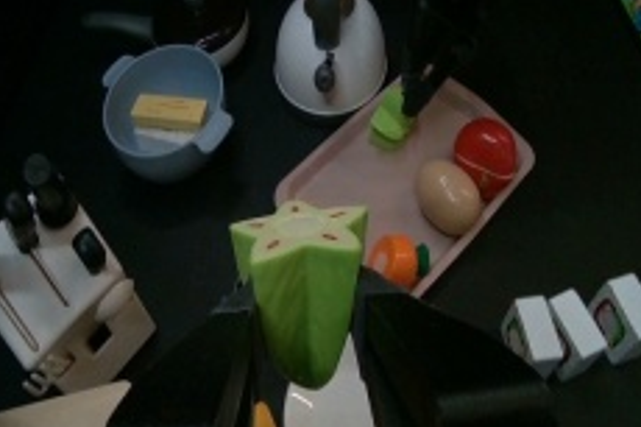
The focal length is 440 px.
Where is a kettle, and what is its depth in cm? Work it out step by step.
Pixel: (330, 60)
Endpoints: (291, 8), (383, 48)
Span in pixels = √((383 − 291)² + (48 − 8)²) = 100 px
Real span ≈ 10.2 cm
Depth = focal length × real span ÷ span in pixels = 440 × 10.2 ÷ 100 = 44.9 cm
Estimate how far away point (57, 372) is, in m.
0.289
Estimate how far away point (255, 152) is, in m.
0.452
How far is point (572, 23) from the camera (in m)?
0.504
